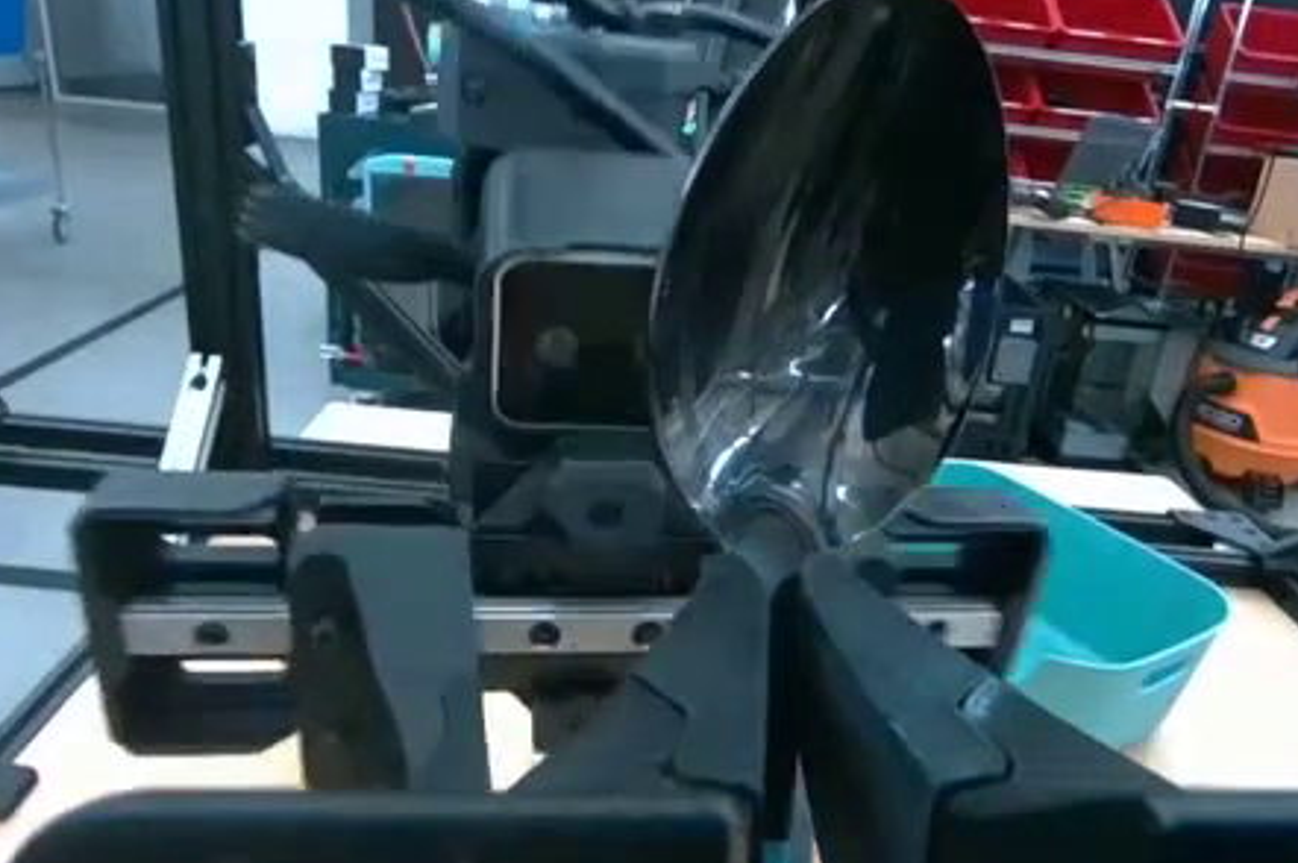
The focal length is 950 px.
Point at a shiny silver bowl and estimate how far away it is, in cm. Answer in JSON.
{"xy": [826, 265], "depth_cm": 11.2}
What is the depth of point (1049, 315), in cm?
288.0
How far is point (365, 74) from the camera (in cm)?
274.9
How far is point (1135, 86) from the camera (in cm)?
406.0
